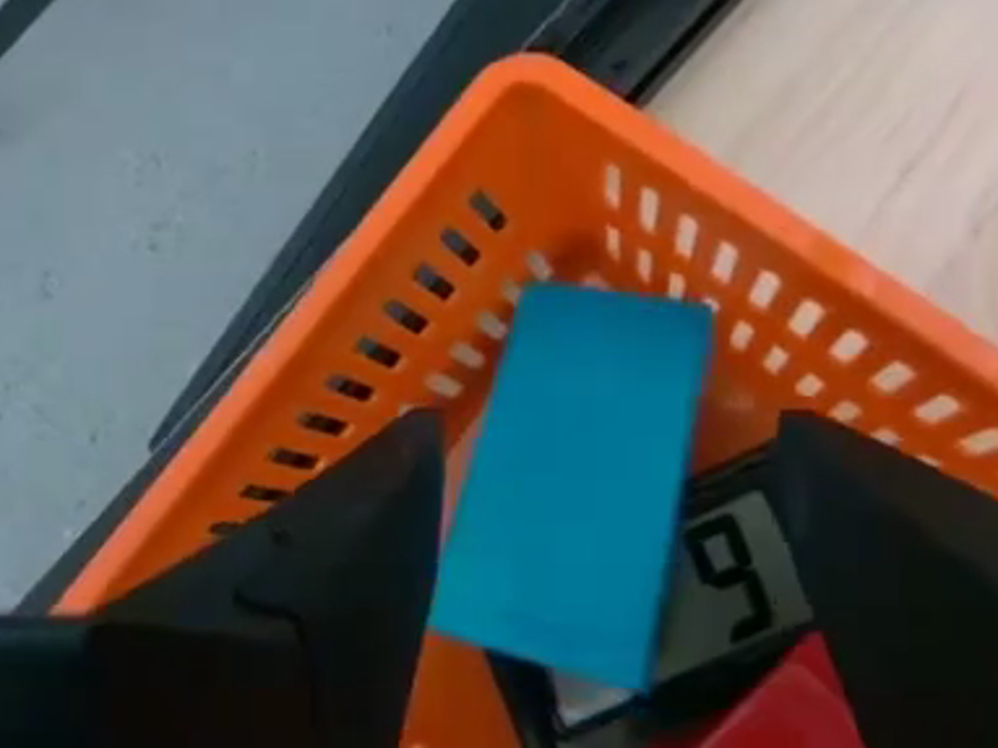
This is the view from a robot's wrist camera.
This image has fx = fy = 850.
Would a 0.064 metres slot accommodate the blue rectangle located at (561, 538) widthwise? Yep
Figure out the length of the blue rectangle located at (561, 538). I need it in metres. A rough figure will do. 0.06 metres
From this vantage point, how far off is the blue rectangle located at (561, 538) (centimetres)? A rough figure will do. 13 centimetres
